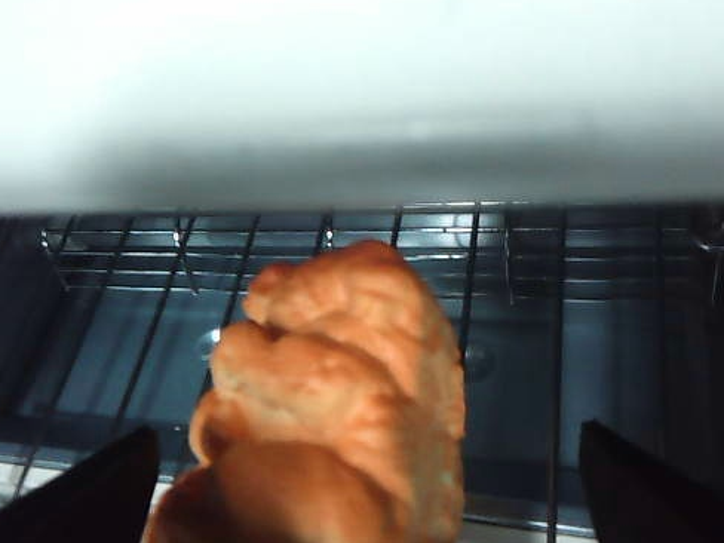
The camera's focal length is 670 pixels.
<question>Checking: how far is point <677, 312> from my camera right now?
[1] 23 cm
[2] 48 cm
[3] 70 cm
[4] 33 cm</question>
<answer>1</answer>
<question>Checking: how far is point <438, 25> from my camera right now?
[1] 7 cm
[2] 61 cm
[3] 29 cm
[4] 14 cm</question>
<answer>1</answer>
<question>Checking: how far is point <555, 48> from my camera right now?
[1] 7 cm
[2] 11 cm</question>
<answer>1</answer>
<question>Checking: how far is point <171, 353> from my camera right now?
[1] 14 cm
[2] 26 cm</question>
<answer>2</answer>
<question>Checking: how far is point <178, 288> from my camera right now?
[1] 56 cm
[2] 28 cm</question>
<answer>2</answer>
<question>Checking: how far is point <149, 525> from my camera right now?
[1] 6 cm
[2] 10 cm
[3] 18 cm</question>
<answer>2</answer>
